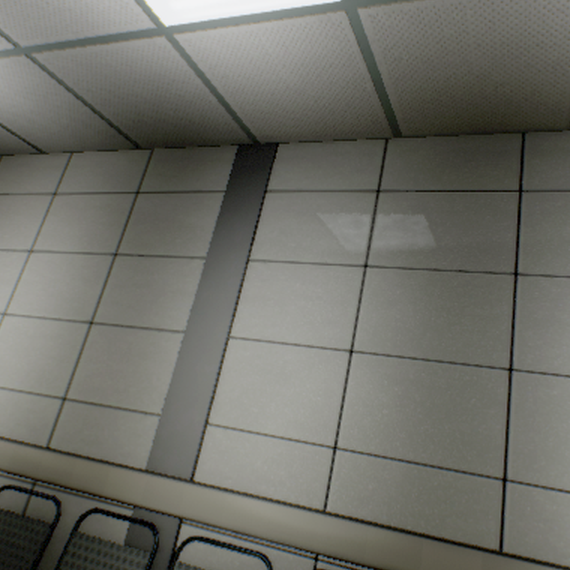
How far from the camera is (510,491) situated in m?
2.03

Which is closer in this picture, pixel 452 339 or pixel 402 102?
pixel 452 339

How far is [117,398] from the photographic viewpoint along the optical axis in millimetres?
3130

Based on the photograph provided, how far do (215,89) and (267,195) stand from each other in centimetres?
71

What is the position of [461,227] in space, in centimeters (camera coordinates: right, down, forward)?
(98, -32, 251)

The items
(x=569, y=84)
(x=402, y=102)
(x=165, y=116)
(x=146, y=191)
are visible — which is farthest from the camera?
(x=146, y=191)

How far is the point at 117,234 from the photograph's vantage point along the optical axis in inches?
143

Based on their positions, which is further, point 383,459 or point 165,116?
point 165,116

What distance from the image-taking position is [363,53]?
2.28m

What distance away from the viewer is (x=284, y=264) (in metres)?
2.93

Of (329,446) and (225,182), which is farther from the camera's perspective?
(225,182)

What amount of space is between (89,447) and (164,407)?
545 millimetres

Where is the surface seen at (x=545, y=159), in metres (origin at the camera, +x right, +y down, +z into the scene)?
(1.44, -0.69, 2.42)

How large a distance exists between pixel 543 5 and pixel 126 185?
300 centimetres

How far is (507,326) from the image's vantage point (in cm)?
225

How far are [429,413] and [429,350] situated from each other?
0.31 metres

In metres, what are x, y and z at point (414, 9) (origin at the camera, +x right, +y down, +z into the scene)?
(0.56, -1.19, 1.95)

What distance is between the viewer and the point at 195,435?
2.78 metres

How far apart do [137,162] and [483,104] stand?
257cm

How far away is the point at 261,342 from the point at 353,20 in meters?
1.75

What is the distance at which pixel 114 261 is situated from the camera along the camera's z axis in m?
3.54

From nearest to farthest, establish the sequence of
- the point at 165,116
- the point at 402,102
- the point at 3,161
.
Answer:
the point at 402,102 → the point at 165,116 → the point at 3,161

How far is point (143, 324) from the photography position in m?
3.24
